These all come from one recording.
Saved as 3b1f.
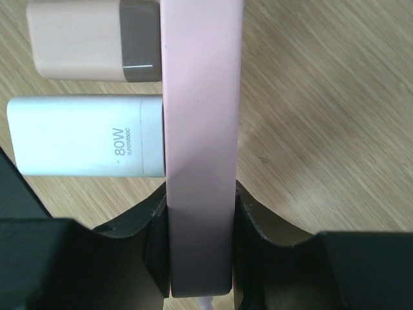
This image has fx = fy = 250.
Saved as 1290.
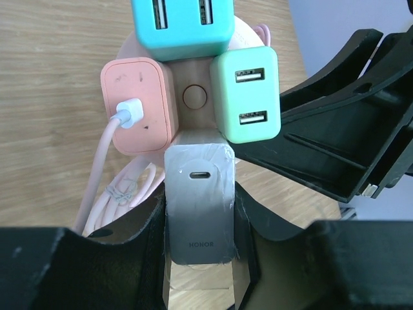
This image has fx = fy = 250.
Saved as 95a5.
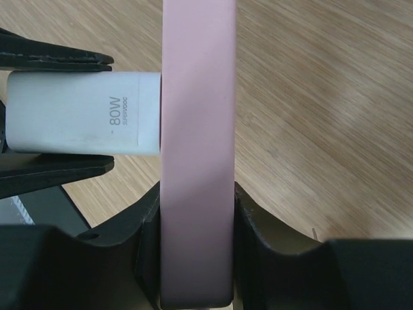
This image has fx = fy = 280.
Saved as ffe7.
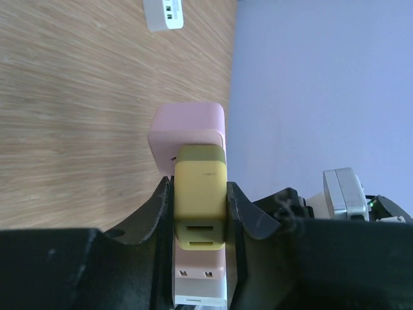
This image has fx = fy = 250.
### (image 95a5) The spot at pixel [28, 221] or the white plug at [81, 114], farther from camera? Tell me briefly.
The spot at pixel [28, 221], I'd say.

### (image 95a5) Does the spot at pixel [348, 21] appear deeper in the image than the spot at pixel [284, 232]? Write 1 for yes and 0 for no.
1

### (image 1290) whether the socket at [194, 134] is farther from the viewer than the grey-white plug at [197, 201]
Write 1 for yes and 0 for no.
1

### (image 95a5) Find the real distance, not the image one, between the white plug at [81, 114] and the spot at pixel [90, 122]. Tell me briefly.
Roughly 0.4 cm in a straight line.

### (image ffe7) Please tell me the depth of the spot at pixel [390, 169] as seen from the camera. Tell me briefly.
56.7 cm or so.

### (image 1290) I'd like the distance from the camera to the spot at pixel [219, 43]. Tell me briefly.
Around 10.8 cm.

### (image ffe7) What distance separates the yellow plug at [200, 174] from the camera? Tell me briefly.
Estimated at 12.6 cm.

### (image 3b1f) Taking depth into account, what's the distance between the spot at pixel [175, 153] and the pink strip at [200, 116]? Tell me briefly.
roughly 1.6 cm

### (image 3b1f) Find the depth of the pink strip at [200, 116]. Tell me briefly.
I'd estimate 9.0 cm.

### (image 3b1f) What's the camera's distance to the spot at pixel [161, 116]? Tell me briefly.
Approximately 9.2 cm.

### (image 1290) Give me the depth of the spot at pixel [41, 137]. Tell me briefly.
25.5 cm.

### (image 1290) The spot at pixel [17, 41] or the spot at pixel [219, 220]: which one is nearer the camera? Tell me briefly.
The spot at pixel [219, 220], I think.

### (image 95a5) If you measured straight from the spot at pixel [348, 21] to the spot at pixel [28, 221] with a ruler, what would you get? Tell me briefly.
~52.3 cm

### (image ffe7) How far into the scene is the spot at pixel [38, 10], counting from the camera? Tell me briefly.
Roughly 21.0 cm.

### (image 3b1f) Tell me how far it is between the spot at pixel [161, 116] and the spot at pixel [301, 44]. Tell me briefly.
Estimated: 18.1 cm.

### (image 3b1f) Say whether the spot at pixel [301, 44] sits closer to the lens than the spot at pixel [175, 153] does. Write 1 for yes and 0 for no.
0

